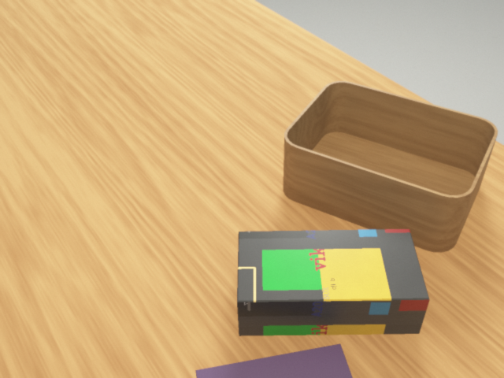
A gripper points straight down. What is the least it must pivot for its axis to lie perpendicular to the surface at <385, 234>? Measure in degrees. 0 deg
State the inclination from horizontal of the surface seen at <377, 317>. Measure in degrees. 90 deg
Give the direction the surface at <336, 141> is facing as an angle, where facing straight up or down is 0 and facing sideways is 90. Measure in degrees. 0 deg
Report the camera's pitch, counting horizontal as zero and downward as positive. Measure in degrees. 42 deg
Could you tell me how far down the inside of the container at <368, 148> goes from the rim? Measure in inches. 2.3 in
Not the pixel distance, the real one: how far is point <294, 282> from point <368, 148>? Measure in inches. 8.5 in
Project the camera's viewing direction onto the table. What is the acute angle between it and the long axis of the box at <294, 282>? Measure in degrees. 89 deg
